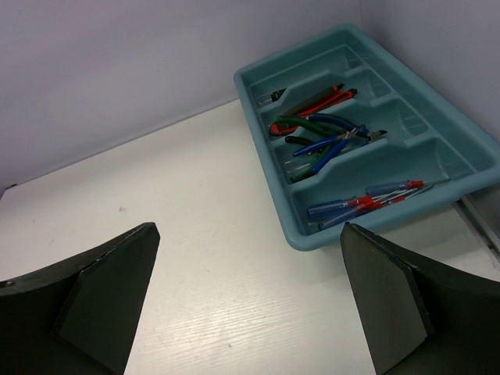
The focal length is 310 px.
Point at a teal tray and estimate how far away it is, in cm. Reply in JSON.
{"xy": [308, 238], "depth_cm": 39.3}
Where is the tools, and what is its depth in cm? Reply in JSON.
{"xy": [332, 141], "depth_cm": 54.4}
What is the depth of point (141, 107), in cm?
85.2
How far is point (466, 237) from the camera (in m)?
0.42
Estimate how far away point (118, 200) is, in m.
0.74
